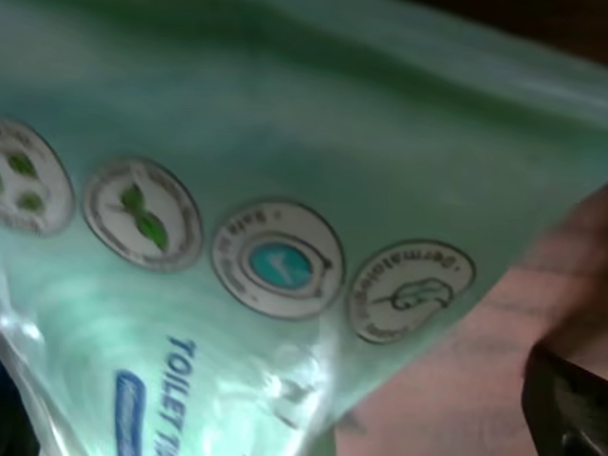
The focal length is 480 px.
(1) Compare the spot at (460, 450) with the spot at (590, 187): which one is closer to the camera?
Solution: the spot at (590, 187)
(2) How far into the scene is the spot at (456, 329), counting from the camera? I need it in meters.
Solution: approx. 0.095 metres
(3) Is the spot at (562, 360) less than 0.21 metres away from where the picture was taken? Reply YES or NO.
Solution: YES
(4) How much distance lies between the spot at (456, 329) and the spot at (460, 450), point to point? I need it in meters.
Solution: approx. 0.048 metres
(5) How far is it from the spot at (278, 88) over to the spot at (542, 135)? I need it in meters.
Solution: approx. 0.036 metres
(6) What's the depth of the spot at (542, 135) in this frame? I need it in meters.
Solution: approx. 0.067 metres
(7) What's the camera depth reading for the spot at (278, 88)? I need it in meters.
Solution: approx. 0.060 metres
